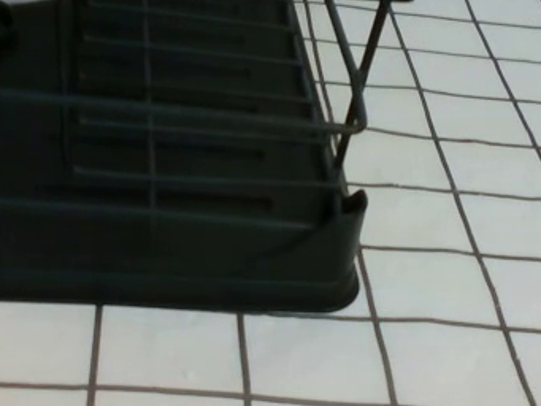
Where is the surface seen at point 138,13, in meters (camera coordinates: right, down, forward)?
(-0.053, -0.076, 0.383)

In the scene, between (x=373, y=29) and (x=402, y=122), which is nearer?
(x=373, y=29)

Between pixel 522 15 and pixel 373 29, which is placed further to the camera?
pixel 522 15

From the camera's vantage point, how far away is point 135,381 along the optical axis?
25.6 centimetres

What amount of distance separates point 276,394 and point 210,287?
0.126ft

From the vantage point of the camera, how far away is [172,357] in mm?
265

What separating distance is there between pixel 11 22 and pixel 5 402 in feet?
0.550

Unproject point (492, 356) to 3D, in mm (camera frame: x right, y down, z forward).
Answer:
(67, 46, 290)

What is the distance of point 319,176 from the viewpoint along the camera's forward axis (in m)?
0.326

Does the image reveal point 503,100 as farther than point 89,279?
Yes

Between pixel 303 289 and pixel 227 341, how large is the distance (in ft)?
0.098

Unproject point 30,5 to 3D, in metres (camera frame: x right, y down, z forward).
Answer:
(-0.095, -0.078, 0.379)

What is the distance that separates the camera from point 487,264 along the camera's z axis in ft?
1.055

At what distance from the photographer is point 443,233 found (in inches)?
12.93

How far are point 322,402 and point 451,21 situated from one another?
0.779ft

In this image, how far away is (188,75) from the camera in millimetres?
360

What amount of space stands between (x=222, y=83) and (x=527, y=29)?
6.57 inches

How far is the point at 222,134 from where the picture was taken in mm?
330

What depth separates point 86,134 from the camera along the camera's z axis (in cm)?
32.1

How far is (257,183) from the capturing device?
0.312m

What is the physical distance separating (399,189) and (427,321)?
0.063 m
